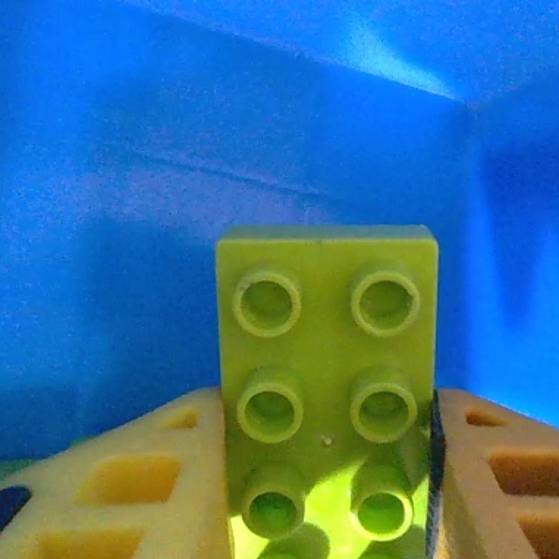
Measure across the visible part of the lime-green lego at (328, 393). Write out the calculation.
True size ~ 3.1 cm
Edge pixels: (222, 393), (432, 393)
Apparent size = 432 - 222 = 210 px
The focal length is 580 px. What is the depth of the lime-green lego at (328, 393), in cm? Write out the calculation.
Distance = focal length * true size / apparent size = 580 * 3.1 / 210 = 8.6 cm
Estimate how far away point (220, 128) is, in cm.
13.1
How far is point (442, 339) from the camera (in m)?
0.14
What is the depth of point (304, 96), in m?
0.14
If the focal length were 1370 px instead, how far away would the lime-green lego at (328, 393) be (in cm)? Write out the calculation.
Distance = focal length * true size / apparent size = 1370 * 3.1 / 210 = 20.2 cm
